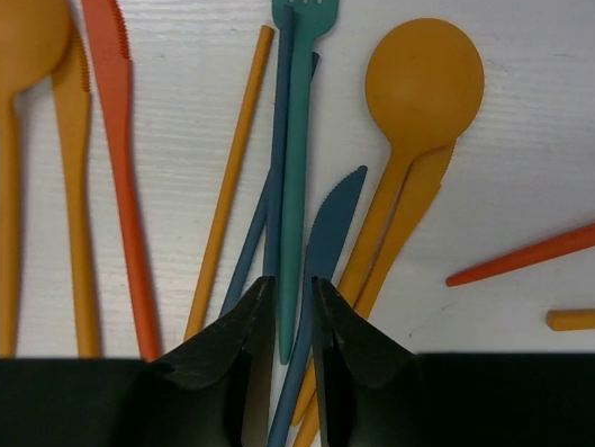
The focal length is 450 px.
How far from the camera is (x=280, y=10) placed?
5.96 inches

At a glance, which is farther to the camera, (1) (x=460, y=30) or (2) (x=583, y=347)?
(2) (x=583, y=347)

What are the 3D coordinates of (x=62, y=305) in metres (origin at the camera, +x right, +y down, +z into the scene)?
(-0.101, 0.035, 0.188)

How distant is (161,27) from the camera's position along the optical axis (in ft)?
0.510

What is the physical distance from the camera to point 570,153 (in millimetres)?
163

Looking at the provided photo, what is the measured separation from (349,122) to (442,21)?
4.5 cm

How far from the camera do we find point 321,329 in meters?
0.098

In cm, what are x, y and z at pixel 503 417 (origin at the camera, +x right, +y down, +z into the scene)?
(1.4, 1.4, 3.1)

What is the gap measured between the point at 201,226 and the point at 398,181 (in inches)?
3.07

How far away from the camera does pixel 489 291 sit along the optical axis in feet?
0.591

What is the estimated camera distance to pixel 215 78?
16.0 cm

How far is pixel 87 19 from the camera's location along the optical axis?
155mm

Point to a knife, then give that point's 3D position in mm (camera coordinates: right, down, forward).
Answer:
(330,229), at (13, 2, 174)

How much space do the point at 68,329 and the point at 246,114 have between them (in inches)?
4.85

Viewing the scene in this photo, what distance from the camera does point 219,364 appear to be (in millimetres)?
76

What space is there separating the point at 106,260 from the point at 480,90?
0.515 feet

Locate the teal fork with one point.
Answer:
(298, 126)

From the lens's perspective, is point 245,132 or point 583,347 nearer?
point 245,132

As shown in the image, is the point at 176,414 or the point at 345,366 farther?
the point at 345,366
